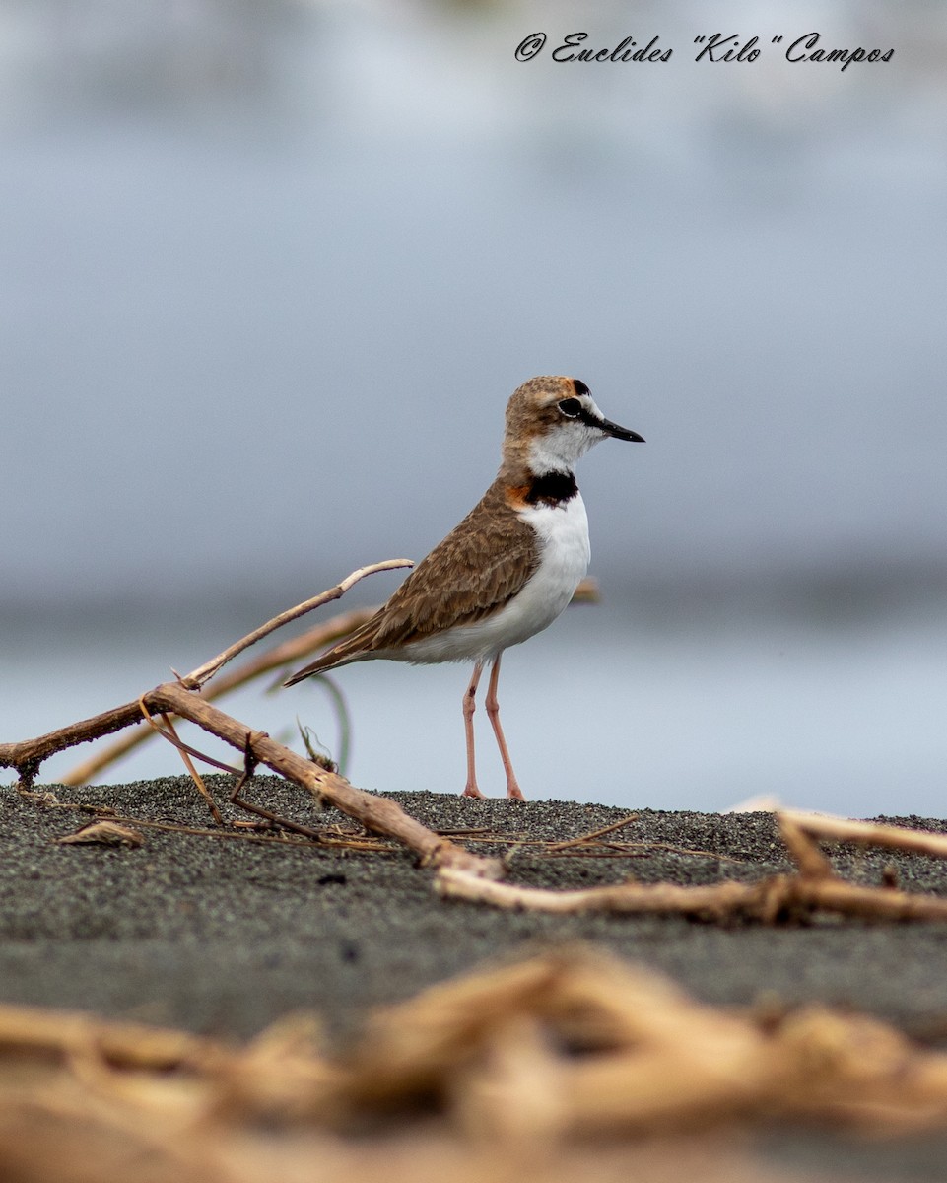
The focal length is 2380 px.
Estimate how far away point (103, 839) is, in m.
0.549
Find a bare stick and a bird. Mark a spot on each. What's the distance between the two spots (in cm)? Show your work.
Bare stick: at (259, 668), depth ≈ 75.1 cm
Bird: at (497, 560), depth ≈ 78.6 cm
Difference across the image ≈ 8.3 cm
Depth difference = 78.6 − 75.1 = 3.5 cm
Distance = √(difference across the image² + depth difference²) = √(8.3² + 3.5²) = 9.0 cm
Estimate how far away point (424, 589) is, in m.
0.790
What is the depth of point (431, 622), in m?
0.784
